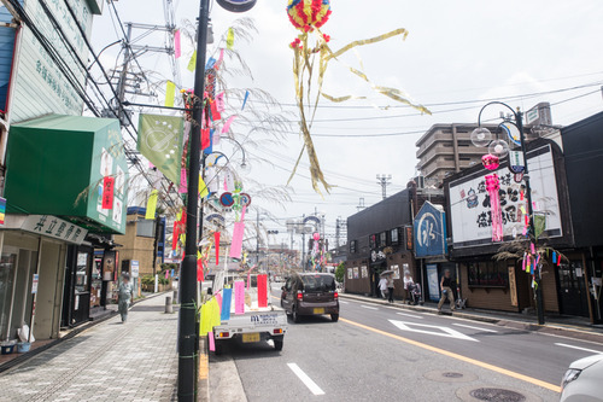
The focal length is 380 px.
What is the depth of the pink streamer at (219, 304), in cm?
537.1
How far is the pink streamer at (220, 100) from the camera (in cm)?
516.0
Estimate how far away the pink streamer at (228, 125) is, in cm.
517.6
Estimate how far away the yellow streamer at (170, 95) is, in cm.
510.9
